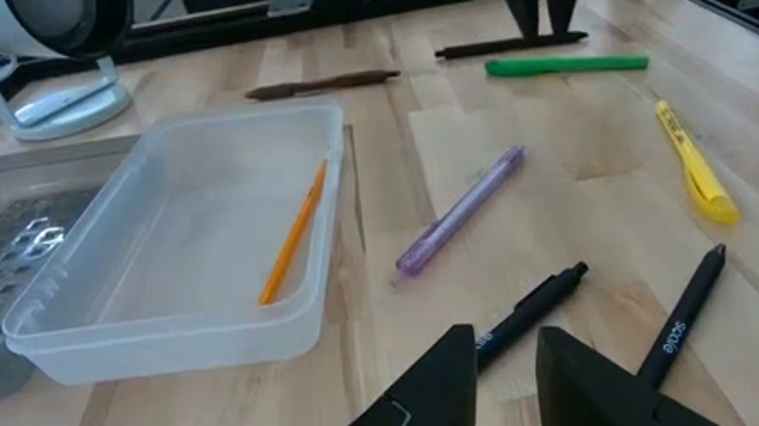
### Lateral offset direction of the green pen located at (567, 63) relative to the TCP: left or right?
Right, as far as I can tell.

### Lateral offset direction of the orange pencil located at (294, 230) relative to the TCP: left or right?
Left, as far as I can tell.

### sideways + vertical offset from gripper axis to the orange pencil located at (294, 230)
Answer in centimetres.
Go 10.8cm left and 4.6cm down.

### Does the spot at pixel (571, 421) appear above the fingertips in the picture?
No.

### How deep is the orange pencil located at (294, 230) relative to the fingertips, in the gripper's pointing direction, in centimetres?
Still 22.0cm.

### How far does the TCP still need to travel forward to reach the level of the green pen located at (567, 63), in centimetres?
Around 42.1cm to go.

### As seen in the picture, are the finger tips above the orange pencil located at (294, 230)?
No.

